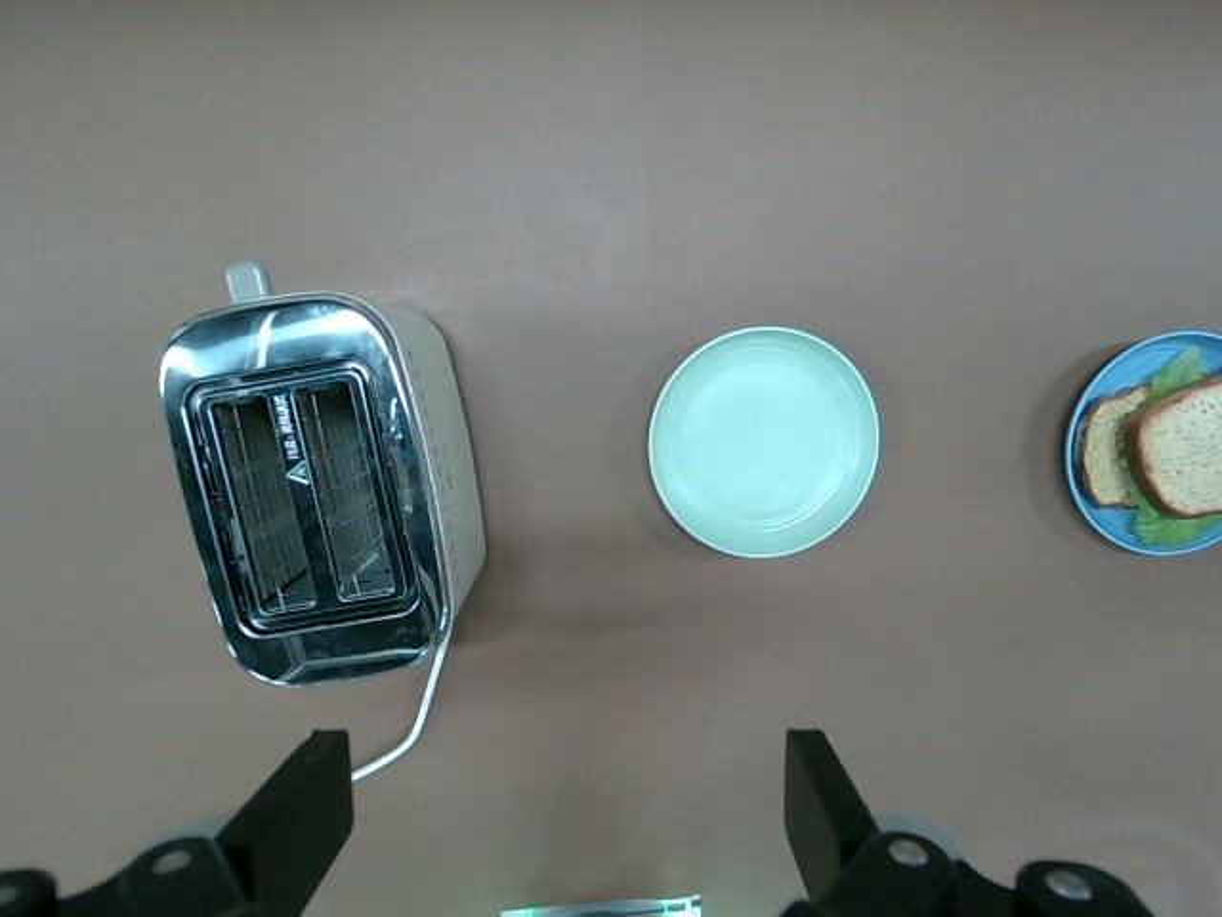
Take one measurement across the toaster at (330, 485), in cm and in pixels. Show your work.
Real size ≈ 24.2 cm
Opposite edges: (286, 297), (374, 672)
Size in the image = √((374 − 286)² + (672 − 297)²) = 385 px
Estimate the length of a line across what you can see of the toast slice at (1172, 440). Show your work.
Real size ≈ 10.0 cm
Opposite edges: (1172, 394), (1172, 514)
Size in the image = 514 − 394 = 120 px
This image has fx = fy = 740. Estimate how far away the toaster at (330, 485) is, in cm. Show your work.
Depth = focal length × real size / size in the image = 740 × 24.2 / 385 = 46.5 cm
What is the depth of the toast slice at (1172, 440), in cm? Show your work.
Depth = focal length × real size / size in the image = 740 × 10.0 / 120 = 61.7 cm
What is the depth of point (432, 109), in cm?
59.8
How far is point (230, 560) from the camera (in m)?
0.46
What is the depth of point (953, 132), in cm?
61.4
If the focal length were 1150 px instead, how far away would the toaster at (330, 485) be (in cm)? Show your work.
Depth = focal length × real size / size in the image = 1150 × 24.2 / 385 = 72.3 cm
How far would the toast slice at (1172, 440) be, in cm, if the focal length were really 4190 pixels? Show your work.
Depth = focal length × real size / size in the image = 4190 × 10.0 / 120 = 349.2 cm
